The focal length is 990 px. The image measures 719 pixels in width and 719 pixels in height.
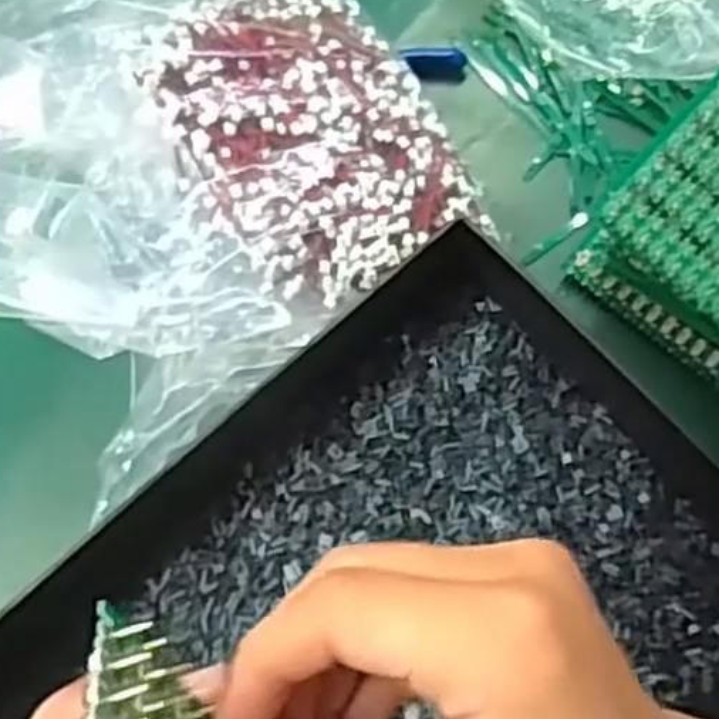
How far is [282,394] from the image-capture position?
383 millimetres

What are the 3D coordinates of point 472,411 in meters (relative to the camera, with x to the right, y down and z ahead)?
(0.043, 0.019, 0.379)

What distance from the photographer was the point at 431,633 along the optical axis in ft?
0.693

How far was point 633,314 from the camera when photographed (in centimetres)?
40.6

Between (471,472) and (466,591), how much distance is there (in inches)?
6.42

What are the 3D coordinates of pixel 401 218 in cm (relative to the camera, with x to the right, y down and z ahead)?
(1.6, -5.4, 37.5)

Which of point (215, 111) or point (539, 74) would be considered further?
point (539, 74)

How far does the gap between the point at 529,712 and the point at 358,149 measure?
0.234 meters

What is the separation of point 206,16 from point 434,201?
4.46 inches

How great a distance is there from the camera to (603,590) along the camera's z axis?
364 mm

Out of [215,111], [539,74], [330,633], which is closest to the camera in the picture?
[330,633]

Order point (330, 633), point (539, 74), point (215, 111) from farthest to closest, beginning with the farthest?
point (539, 74)
point (215, 111)
point (330, 633)

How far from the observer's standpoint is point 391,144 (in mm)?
387

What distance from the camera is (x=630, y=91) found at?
0.434m

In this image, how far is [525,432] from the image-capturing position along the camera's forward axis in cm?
37.5

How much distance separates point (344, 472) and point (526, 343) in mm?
85

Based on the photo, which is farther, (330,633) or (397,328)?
(397,328)

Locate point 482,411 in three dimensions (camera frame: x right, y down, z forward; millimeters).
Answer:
(47, 19, 378)

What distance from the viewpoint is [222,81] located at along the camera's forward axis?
36.9cm

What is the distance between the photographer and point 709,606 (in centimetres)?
36.4

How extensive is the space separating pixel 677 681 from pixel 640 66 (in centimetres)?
25.4

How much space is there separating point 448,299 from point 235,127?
10.4 cm

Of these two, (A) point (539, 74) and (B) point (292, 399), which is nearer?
(B) point (292, 399)
